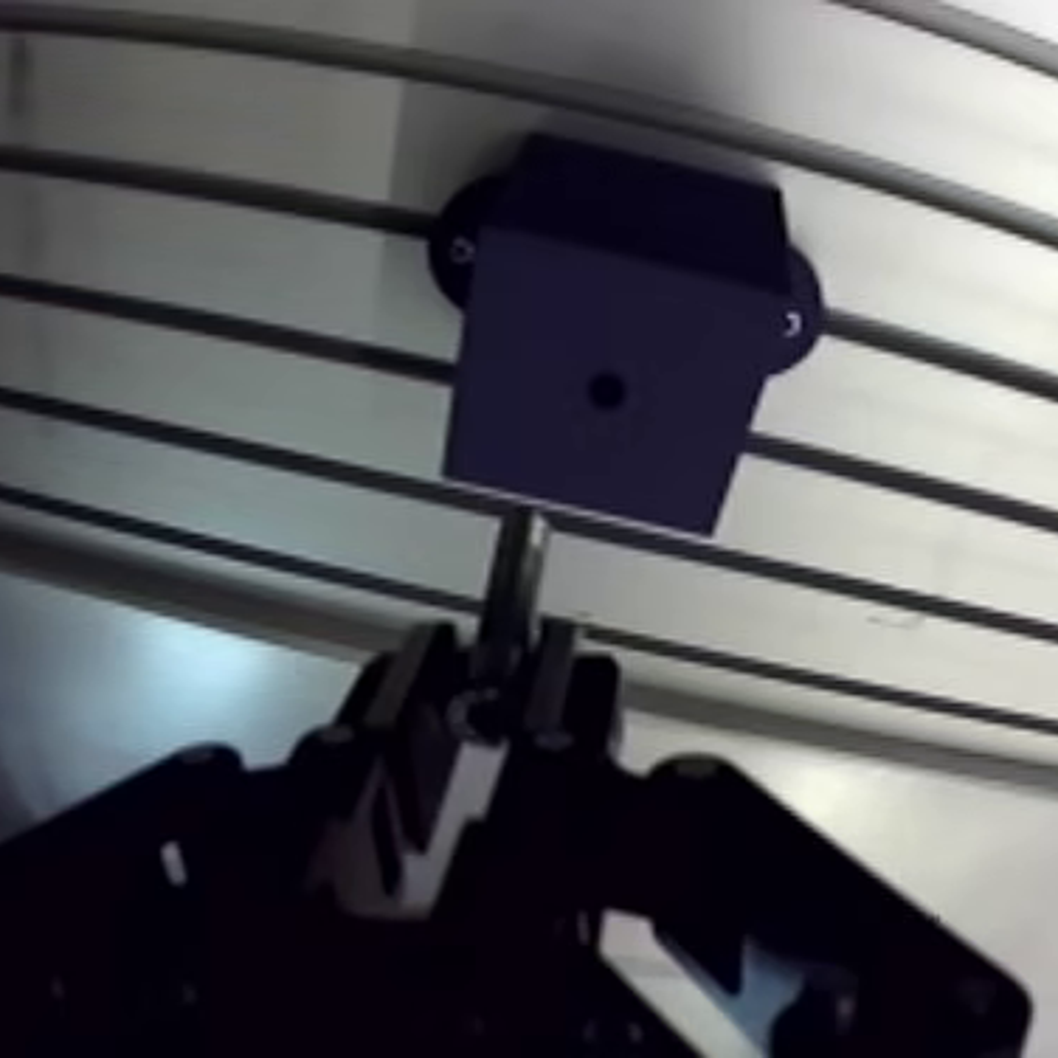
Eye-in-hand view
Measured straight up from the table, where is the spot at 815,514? about 0.0 cm
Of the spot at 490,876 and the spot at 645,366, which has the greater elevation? the spot at 490,876
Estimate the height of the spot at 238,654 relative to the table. about 1.6 cm
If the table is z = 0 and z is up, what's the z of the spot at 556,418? about 7.0 cm
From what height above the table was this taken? about 29.5 cm
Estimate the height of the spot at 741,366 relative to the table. about 7.0 cm
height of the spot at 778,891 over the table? about 23.3 cm
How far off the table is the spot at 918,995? about 24.9 cm
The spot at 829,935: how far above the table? about 24.1 cm
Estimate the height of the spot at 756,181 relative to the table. about 0.0 cm
